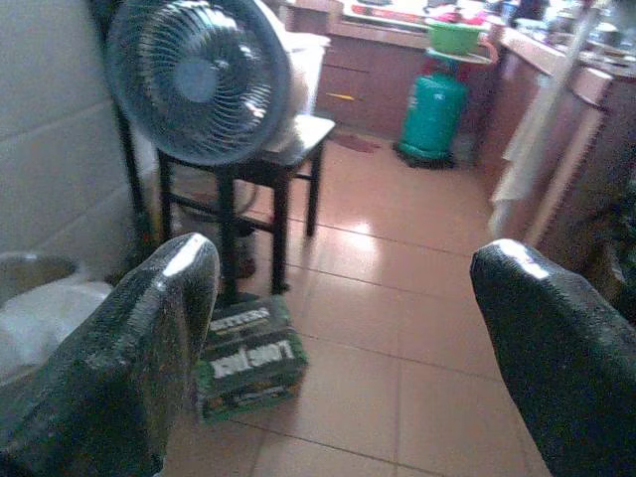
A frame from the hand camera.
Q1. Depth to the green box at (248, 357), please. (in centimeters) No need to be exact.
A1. About 82 cm from the camera.

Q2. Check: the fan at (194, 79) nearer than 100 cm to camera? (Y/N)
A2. Y.

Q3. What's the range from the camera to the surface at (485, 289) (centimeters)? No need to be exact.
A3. Looks like 9 cm.

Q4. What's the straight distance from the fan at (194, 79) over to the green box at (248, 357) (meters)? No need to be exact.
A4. Approximately 0.54 m.

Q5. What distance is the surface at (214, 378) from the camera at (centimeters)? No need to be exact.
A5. Estimated at 78 cm.

